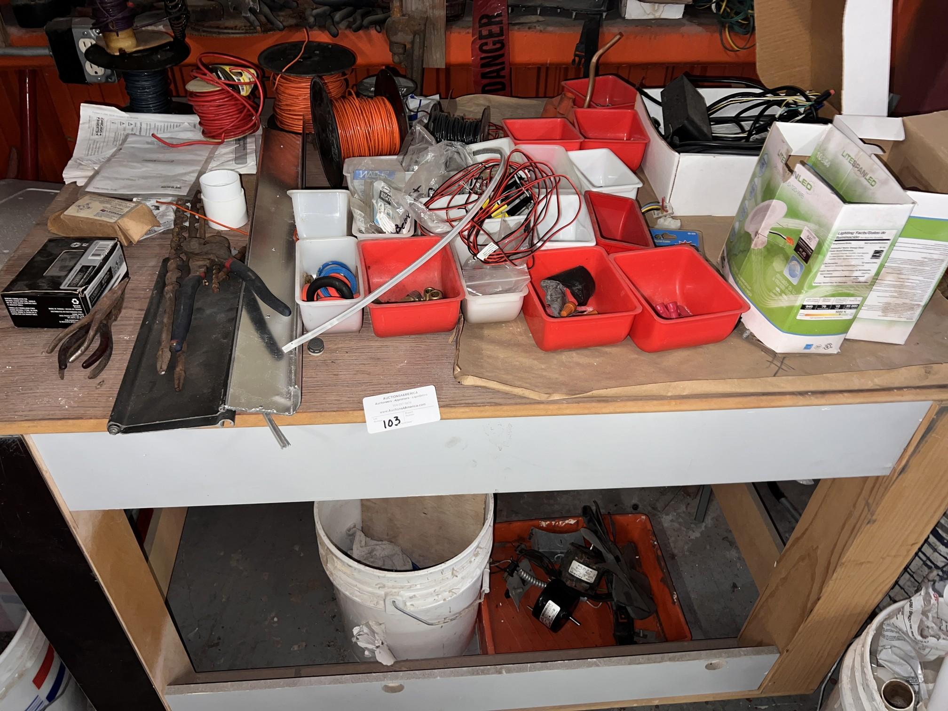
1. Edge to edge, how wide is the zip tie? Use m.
0.01 metres
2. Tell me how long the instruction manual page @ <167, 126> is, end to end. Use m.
0.32 metres
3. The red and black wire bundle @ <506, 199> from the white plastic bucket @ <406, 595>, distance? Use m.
0.60 metres
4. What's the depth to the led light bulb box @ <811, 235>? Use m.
1.09 metres
